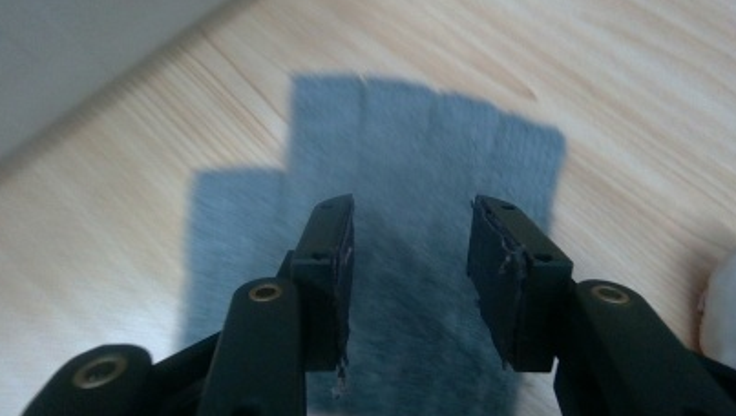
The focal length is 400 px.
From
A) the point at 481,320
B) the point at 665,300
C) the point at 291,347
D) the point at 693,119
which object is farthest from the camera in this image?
the point at 693,119

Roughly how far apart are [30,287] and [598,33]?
0.216 meters

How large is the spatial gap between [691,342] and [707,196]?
5.1 cm

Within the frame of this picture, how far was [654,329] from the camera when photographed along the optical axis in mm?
60

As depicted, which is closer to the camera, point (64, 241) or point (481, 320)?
point (481, 320)

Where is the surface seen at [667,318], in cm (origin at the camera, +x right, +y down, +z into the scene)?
(9.1, 3.4, 11.8)

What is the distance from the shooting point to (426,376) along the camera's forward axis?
11.0 cm

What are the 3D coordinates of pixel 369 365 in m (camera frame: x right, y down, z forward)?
(0.000, 0.039, 0.098)

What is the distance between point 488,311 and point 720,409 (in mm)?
45

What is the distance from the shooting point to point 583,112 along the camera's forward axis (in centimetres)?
14.3

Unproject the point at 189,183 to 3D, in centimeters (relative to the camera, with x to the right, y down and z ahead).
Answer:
(-5.8, -0.8, 13.0)

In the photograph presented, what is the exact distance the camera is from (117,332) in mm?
113

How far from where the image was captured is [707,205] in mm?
132

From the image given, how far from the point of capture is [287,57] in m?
0.148

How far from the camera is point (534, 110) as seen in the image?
0.470ft

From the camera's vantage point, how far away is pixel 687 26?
0.159 m

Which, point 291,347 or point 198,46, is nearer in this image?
point 291,347

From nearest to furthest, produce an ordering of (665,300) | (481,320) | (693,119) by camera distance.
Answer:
(481,320) < (665,300) < (693,119)

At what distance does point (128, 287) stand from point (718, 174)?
0.647 ft

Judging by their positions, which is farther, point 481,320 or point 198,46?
point 198,46

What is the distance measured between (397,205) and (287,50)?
7.8 cm

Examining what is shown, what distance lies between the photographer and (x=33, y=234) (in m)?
0.123

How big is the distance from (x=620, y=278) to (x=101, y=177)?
169mm
